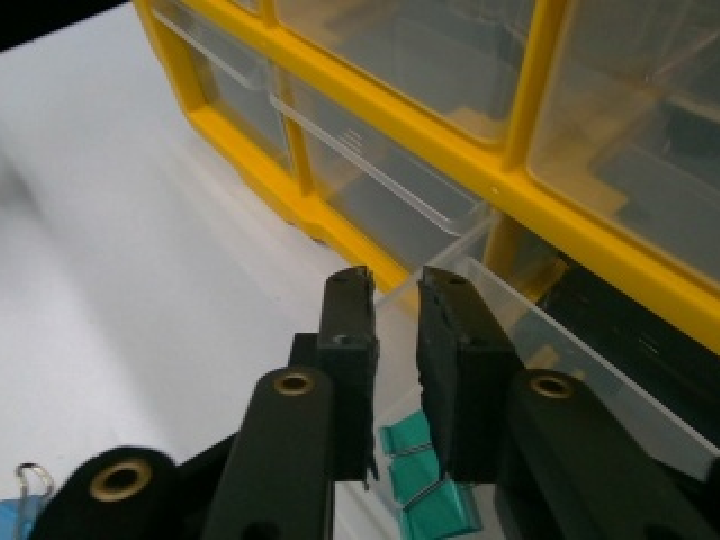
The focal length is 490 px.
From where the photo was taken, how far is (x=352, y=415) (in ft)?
0.253

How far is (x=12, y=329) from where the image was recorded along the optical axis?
0.262m

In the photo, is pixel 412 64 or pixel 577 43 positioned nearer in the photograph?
pixel 577 43

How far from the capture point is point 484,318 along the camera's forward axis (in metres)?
0.085

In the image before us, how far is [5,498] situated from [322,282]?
0.176m

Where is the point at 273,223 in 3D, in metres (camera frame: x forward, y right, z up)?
(0.298, -0.053, 0.028)

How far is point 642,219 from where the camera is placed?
0.119m

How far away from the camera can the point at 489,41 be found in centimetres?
12.5

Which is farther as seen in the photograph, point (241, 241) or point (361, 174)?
point (241, 241)

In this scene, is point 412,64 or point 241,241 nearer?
point 412,64

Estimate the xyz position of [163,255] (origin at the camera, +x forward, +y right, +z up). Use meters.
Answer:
(0.288, -0.118, 0.009)

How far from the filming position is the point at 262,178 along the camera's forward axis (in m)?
0.287

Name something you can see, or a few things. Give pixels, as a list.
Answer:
- clear plastic drawer (547, 347)

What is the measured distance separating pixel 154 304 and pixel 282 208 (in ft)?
0.296

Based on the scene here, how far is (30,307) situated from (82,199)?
86 millimetres

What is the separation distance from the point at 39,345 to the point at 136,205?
105mm

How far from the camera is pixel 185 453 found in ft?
0.712

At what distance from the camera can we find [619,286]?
13.0 centimetres
